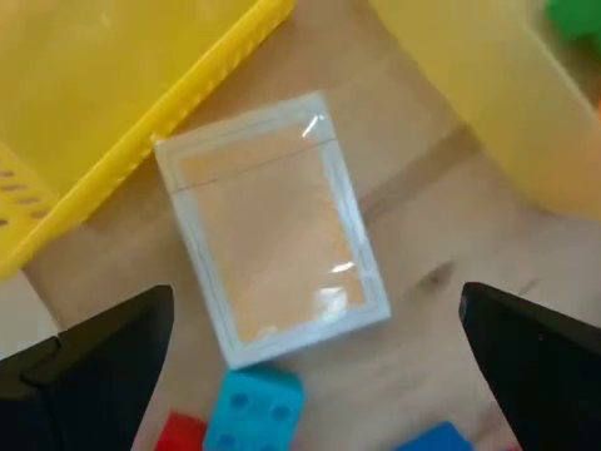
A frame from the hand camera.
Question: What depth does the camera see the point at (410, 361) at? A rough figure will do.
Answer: 179 millimeters

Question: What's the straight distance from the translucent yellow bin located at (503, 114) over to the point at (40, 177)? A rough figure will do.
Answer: 182 millimeters

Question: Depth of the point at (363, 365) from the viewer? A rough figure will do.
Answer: 177 millimeters

